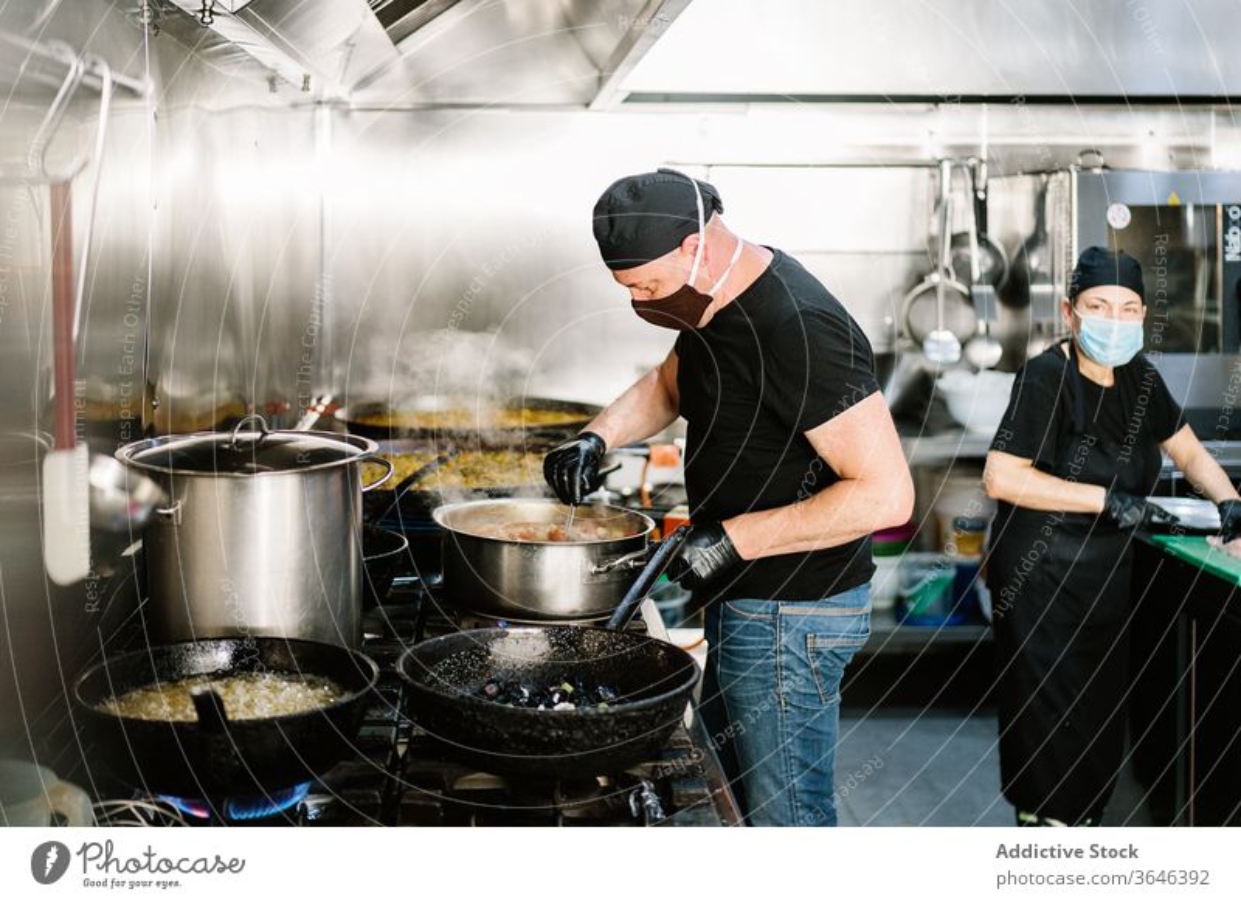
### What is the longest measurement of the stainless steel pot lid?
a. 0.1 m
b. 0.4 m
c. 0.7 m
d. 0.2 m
b

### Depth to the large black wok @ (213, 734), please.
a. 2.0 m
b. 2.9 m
a

